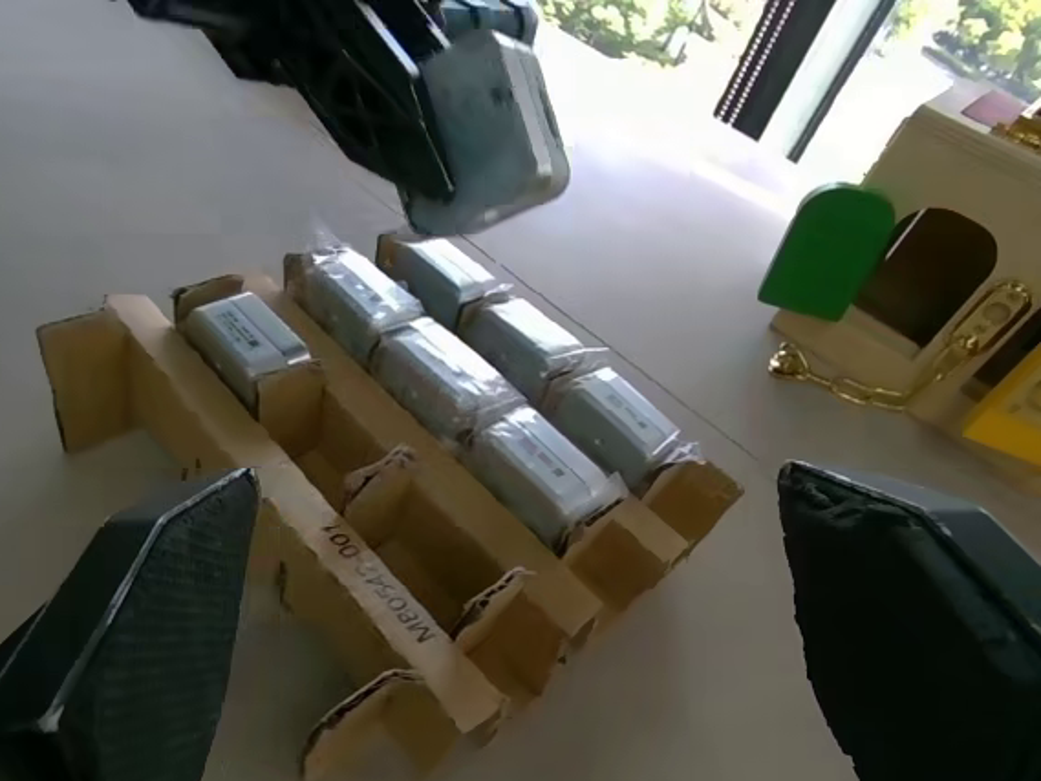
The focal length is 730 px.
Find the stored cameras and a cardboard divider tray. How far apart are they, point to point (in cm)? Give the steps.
Stored cameras: at (418, 374), depth ~ 24.9 cm
Cardboard divider tray: at (399, 602), depth ~ 19.6 cm
Offset across the image ~ 6.6 cm
Depth offset = 24.9 - 19.6 = 5.3 cm
Distance = sqrt(offset across the image**2 + depth offset**2) = sqrt(6.6**2 + 5.3**2) = 8.5 cm
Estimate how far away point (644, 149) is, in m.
0.57
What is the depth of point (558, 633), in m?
0.20
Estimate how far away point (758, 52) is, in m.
0.77
